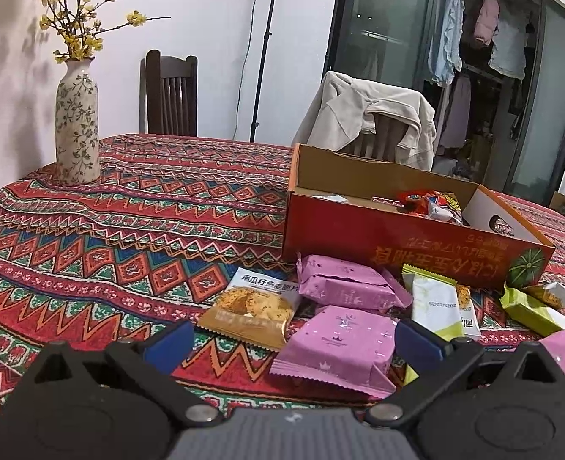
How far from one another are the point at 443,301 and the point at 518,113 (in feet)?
12.920

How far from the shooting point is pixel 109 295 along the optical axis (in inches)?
8.49

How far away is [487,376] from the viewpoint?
7.6 centimetres

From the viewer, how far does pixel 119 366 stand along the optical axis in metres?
0.074

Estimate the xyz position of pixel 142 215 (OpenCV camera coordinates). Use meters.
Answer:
(-0.166, -0.019, 0.349)

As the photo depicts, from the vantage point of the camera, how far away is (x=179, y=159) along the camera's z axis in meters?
0.562

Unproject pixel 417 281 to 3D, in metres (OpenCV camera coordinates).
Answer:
(0.118, 0.044, 0.255)

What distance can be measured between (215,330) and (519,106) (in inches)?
162.23

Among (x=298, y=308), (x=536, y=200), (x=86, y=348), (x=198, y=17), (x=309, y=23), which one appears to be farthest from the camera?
(x=536, y=200)

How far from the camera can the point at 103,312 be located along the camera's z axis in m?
0.198

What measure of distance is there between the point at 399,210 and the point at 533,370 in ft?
1.412

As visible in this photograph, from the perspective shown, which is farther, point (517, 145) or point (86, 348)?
point (517, 145)

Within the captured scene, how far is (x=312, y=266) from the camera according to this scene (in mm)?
257

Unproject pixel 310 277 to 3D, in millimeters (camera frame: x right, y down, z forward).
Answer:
(21, 36, 237)

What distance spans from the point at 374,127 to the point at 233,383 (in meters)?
1.238

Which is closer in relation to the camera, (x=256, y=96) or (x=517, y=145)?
(x=256, y=96)

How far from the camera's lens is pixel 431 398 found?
0.061m

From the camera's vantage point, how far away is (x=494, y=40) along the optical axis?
2102mm

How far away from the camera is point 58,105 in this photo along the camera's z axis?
348 millimetres

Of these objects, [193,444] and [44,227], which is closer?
[193,444]

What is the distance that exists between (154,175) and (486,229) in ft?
1.754

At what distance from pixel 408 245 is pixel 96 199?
1.269 ft

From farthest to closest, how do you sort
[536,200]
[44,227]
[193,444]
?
1. [536,200]
2. [44,227]
3. [193,444]
